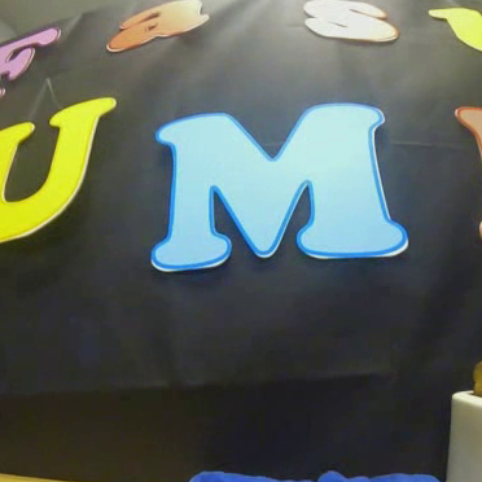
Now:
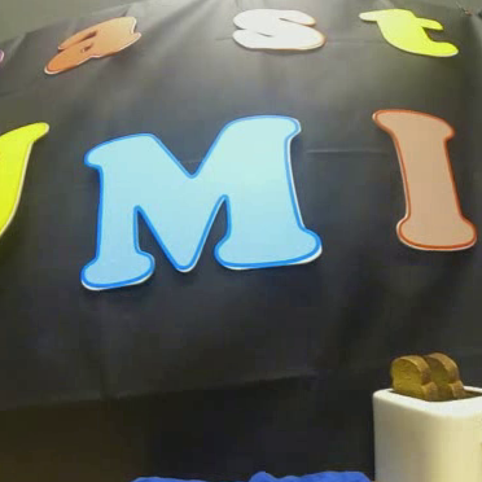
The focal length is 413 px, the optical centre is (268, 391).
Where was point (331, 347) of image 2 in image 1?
[411, 345]
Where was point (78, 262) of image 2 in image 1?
[147, 241]
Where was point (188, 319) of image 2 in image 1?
[264, 307]
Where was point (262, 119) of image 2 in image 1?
[344, 107]
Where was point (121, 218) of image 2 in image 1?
[196, 198]
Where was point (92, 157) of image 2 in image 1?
[164, 134]
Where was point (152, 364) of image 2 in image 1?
[224, 353]
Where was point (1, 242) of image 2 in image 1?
[64, 217]
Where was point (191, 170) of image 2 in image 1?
[271, 153]
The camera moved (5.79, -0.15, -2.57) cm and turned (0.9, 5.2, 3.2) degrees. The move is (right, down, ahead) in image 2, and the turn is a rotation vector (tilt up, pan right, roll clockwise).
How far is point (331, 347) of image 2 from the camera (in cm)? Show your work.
Match in image 1: (411, 345)
Lens distortion: too large to triangulate
Depth by eye ≈ 62.9 cm
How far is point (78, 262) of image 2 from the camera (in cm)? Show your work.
Match in image 1: (147, 241)
Lens distortion: too large to triangulate
Depth by eye ≈ 60.2 cm
